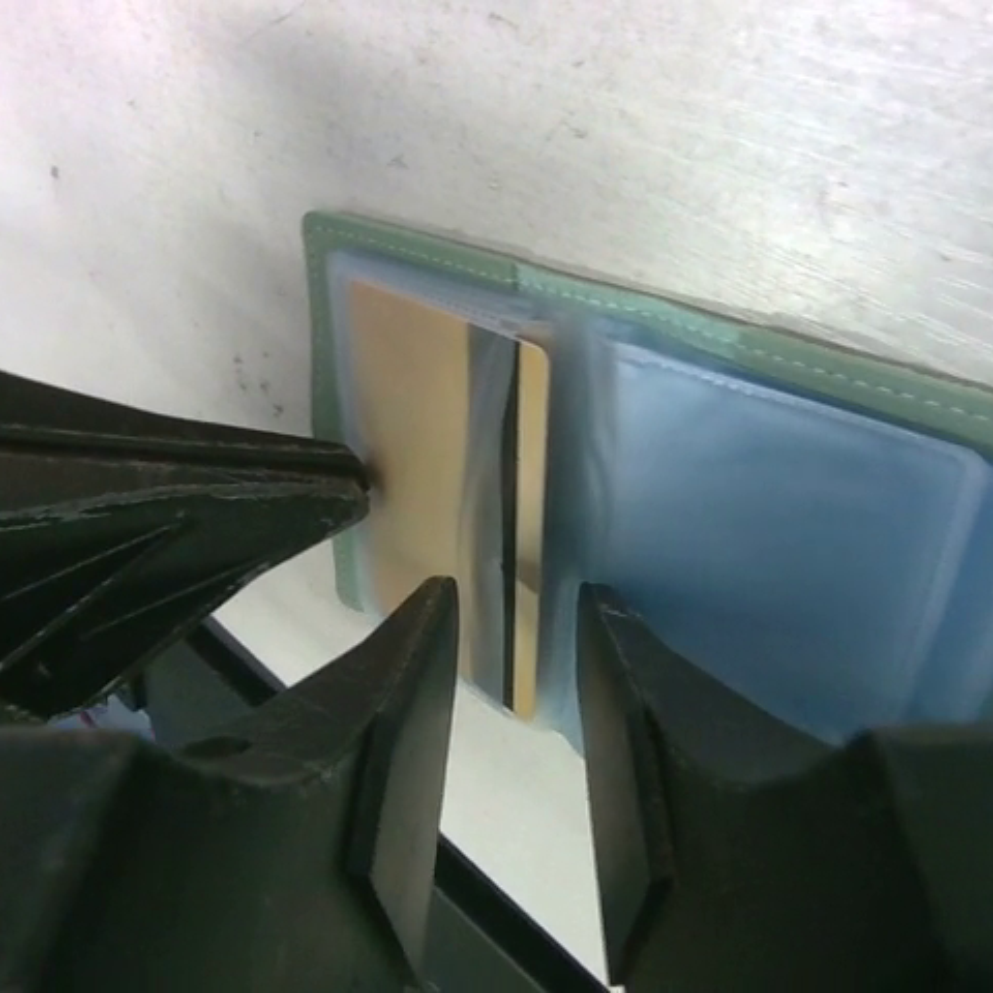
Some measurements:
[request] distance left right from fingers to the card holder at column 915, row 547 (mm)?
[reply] 56 millimetres to the right
